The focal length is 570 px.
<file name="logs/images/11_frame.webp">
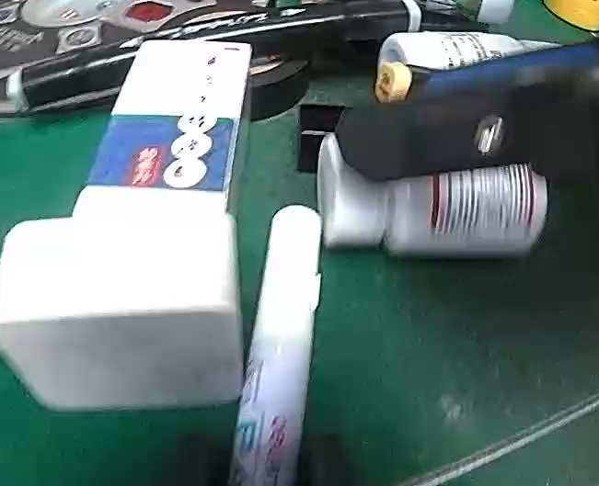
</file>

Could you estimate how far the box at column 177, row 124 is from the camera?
14.3 centimeters

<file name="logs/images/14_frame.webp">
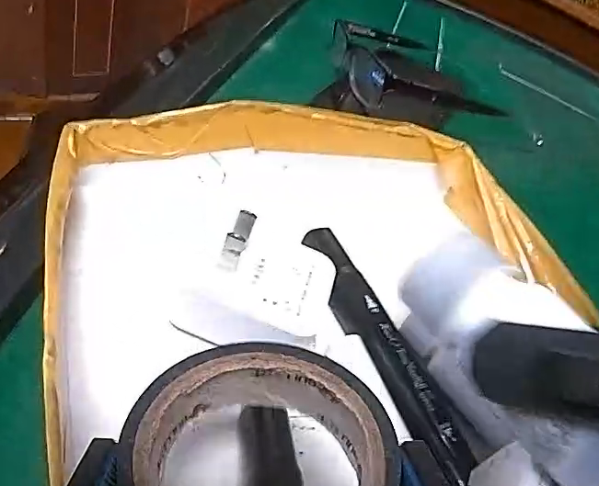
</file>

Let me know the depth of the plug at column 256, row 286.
17.7 centimeters

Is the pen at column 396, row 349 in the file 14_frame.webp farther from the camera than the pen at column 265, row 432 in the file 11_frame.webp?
yep

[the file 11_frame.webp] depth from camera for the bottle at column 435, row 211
14.6 centimeters

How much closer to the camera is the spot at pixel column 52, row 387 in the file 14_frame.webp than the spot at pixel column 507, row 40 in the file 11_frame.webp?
7.4 centimeters

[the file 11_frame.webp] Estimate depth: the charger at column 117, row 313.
9.8 centimeters

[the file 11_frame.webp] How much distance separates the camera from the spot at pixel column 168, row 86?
15.3 centimeters

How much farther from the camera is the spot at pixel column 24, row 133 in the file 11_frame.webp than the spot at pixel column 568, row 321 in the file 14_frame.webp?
4.5 centimeters

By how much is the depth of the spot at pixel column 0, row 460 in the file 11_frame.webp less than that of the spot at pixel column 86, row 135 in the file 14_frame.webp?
7.8 centimeters

